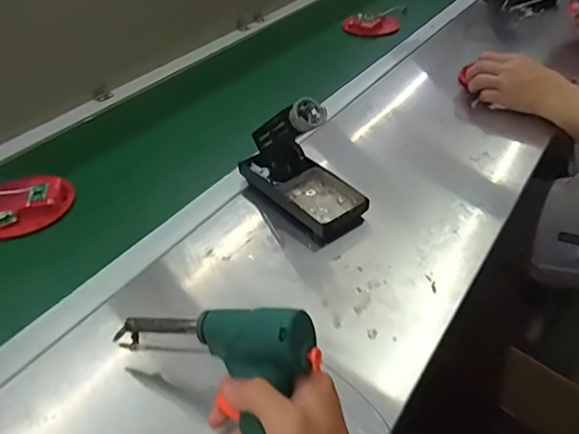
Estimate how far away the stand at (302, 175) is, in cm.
58.8
